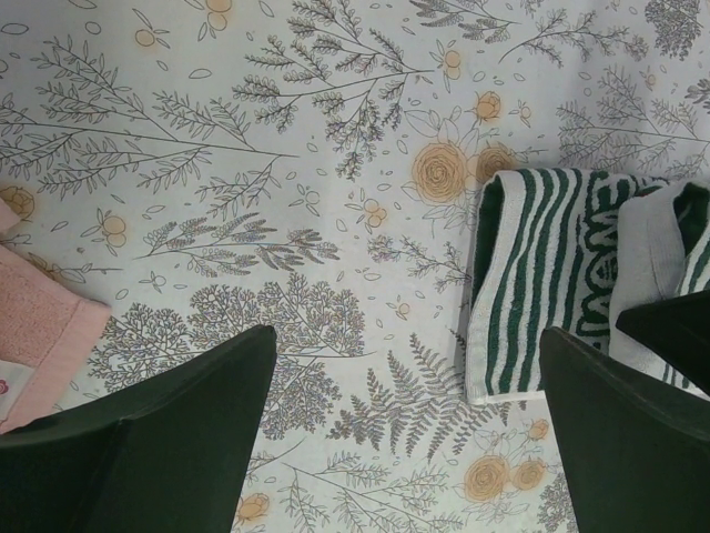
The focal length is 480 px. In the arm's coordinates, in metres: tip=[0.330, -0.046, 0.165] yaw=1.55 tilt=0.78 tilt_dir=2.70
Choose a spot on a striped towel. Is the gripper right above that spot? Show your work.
Striped towel: at (548, 210)
Going straight down, the gripper lands at: (312, 261)
Offset right in the image: about 0.162 m
Offset up in the image: about 0.029 m
Image right, in the arm's axes = (cos(yaw), sin(yaw)) = (cos(1.55), sin(1.55)) = (0.021, 1.000)
Image up, in the arm's axes = (-sin(yaw), cos(yaw)) = (-1.000, 0.021)
Move = offset right * image right + offset up * image up = 0.162 * (0.021, 1.000) + 0.029 * (-1.000, 0.021) = (-0.026, 0.163) m
Target = tip + move = (0.330, -0.046) + (-0.026, 0.163) = (0.304, 0.117) m
Distance to move = sqrt((-0.026)^2 + 0.163^2) = 0.165 m
Lined up (within 0.02 m)? 0.165 >= 0.02, so no
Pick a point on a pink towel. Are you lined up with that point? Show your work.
Pink towel: at (16, 319)
Going straight down, the gripper lands at: (312, 261)
Offset right in the image: about -0.151 m
Offset up in the image: about -0.021 m
Image right, in the arm's axes = (cos(yaw), sin(yaw)) = (cos(1.55), sin(1.55)) = (0.021, 1.000)
Image up, in the arm's axes = (-sin(yaw), cos(yaw)) = (-1.000, 0.021)
Move = offset right * image right + offset up * image up = -0.151 * (0.021, 1.000) + (-0.021) * (-1.000, 0.021) = (0.018, -0.151) m
Target = tip + move = (0.330, -0.046) + (0.018, -0.151) = (0.348, -0.197) m
Distance to move = sqrt(0.018^2 + (-0.151)^2) = 0.152 m
Lined up (within 0.02 m)? 0.152 >= 0.02, so no
